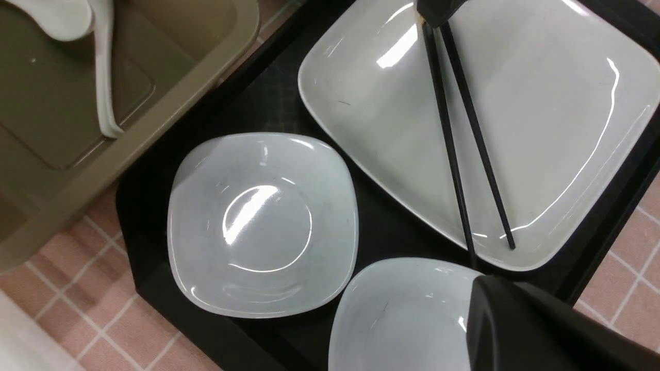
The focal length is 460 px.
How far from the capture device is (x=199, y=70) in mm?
269

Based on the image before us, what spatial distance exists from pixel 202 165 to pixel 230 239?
0.055m

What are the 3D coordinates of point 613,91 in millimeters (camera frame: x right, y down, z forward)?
(235, -84, 391)

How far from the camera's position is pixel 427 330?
0.327 meters

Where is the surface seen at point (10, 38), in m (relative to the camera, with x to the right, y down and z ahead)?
(-0.246, -0.117, 0.355)

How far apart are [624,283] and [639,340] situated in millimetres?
43

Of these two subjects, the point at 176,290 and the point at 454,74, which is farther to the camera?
the point at 454,74

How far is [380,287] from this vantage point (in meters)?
0.318

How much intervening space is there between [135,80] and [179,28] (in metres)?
0.052

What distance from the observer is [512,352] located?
85 millimetres

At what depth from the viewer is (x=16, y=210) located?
0.319 metres

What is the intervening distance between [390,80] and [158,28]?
0.617 ft

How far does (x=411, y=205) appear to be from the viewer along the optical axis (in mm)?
342

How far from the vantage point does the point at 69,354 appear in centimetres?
30.4

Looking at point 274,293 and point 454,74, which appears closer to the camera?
point 274,293

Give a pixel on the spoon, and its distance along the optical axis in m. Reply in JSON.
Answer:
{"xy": [105, 77], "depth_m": 0.349}

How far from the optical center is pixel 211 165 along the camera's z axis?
0.318m
